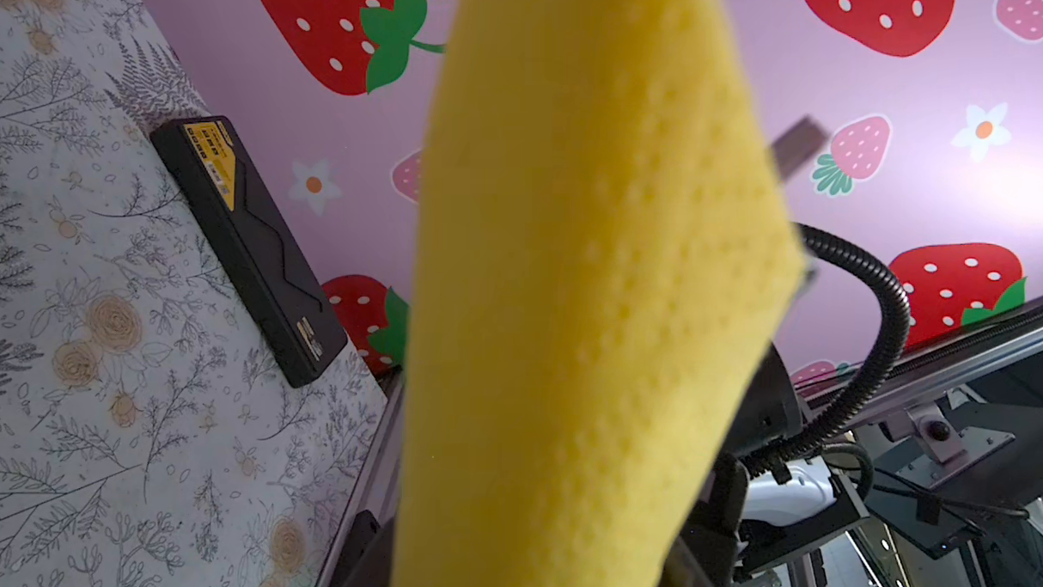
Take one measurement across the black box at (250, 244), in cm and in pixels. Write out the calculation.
Real size ~ 7.2 cm
Opposite edges: (221, 262), (285, 225)
Size in the image = sqrt((285 - 221)**2 + (262 - 225)**2) = 74 px
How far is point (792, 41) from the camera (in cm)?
61.3
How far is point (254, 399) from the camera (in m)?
0.48
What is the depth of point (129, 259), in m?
0.42
